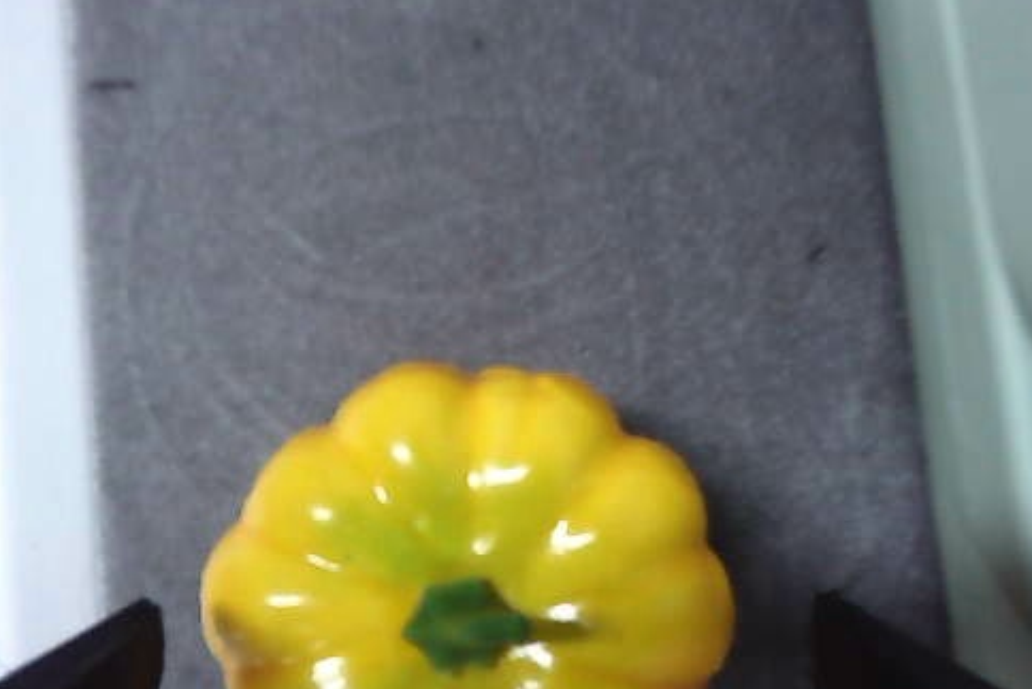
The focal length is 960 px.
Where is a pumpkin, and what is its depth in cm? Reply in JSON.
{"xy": [470, 626], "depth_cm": 12.8}
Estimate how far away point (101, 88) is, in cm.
19.4
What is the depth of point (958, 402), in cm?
14.3
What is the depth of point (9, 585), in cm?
18.5
